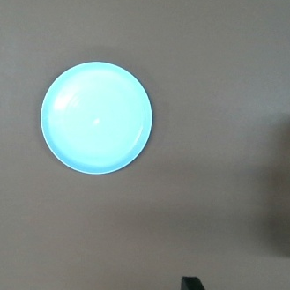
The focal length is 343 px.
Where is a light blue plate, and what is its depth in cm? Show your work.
Position in the image: (96, 117)
Edges: (41, 117), (153, 117)
Size in the image = 153 - 41 = 112 px
True size: about 18.8 cm
Depth = focal length * true size / size in the image = 343 * 18.8 / 112 = 57.6 cm
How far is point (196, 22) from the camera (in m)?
0.57
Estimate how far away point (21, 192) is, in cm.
60.6
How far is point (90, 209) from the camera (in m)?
0.61
